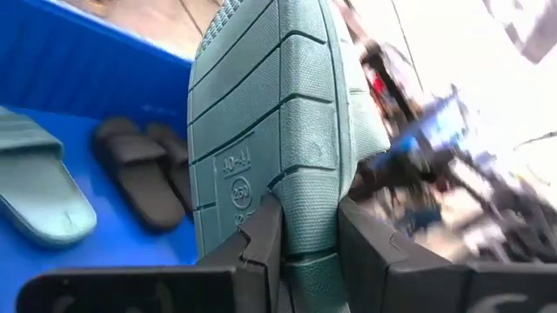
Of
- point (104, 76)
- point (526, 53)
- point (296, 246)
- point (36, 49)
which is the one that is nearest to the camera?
point (296, 246)

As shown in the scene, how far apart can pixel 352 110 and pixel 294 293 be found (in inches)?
2.60

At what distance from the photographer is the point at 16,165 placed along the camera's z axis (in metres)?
0.381

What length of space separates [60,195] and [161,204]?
157mm

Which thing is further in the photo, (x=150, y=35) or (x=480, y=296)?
(x=150, y=35)

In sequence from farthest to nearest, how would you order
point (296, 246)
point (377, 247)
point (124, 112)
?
point (124, 112) > point (296, 246) > point (377, 247)

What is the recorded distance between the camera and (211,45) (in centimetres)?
16.3

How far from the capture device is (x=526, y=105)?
2.606m

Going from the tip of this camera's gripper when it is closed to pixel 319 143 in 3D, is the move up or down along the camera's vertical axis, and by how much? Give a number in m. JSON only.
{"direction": "up", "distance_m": 0.024}

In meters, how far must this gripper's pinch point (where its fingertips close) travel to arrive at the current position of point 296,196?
0.022

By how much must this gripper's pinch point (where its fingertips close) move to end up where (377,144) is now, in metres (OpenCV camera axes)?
(0.028, -0.025, 0.001)

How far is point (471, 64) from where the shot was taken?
2940 mm

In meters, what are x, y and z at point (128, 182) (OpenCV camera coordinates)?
(-0.273, 0.041, 0.502)

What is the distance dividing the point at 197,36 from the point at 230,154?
389.7 centimetres

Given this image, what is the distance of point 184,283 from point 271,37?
9.9 cm

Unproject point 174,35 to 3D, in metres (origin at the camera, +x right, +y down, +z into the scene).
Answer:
(-1.176, -1.376, 3.101)

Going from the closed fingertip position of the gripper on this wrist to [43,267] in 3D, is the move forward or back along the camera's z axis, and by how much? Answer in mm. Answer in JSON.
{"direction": "forward", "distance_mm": 252}

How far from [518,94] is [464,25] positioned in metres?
0.902

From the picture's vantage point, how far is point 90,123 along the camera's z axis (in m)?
0.554

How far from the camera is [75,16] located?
40.1 centimetres

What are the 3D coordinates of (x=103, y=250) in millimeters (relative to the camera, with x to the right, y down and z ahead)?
(-271, 140, 427)

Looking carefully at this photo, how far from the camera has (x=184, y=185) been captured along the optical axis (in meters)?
0.606

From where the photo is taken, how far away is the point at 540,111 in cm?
253.2

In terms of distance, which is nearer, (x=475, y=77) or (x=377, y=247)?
(x=377, y=247)

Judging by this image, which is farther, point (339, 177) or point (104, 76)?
point (104, 76)

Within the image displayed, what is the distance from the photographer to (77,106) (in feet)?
1.706
